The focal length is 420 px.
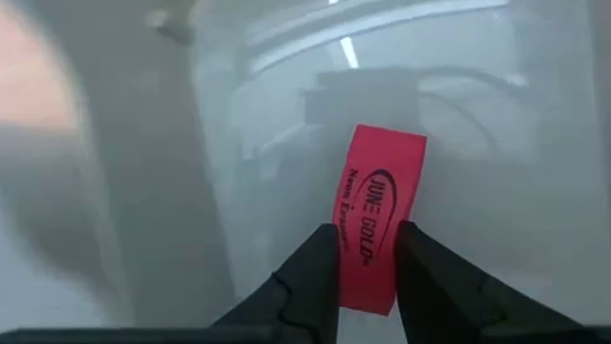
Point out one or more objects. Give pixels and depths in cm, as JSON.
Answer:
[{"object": "red eraser", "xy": [374, 216], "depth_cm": 10.4}]

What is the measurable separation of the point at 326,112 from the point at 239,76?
0.099ft

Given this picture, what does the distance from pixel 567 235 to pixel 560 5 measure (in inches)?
2.80

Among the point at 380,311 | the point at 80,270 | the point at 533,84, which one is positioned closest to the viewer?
the point at 380,311

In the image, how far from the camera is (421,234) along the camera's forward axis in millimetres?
97

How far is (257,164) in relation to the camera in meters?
0.136

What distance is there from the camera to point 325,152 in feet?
0.435

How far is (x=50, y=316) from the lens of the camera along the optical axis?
0.153 meters

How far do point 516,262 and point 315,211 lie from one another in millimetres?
67

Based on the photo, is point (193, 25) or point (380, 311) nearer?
point (380, 311)

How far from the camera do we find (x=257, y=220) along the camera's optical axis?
0.452 feet

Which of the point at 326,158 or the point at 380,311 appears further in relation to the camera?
the point at 326,158

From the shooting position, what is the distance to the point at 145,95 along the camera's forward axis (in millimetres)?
141

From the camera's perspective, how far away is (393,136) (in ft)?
0.357

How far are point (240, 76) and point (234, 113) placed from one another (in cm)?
1.2

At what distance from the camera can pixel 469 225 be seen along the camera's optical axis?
5.13 inches

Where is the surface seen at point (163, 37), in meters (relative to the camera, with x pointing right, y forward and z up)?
(-0.046, 0.138, 0.044)

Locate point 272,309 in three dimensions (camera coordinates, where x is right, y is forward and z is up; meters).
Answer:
(-0.005, 0.063, -0.021)
